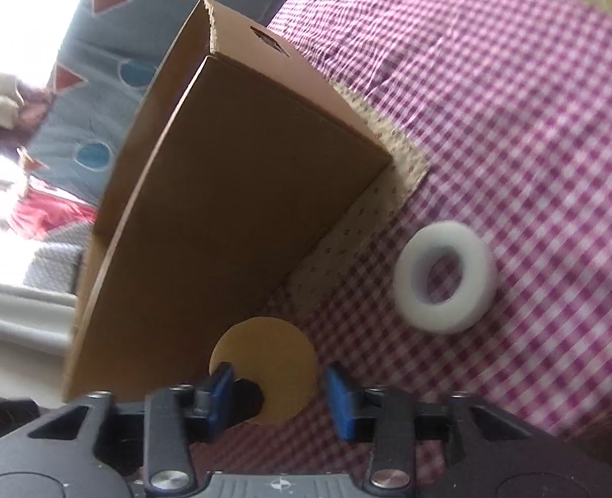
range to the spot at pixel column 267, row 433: 21.8 cm.
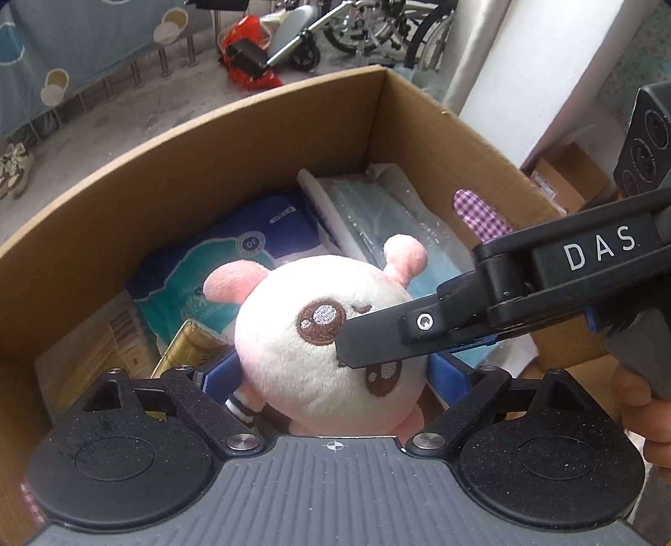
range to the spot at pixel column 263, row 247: 19.4 cm.
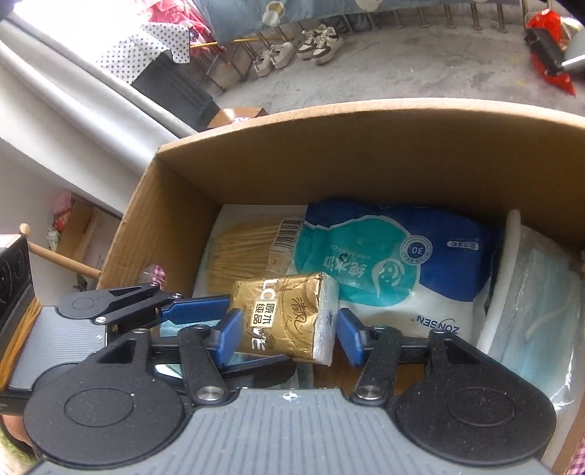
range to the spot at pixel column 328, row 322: 14.9 cm.
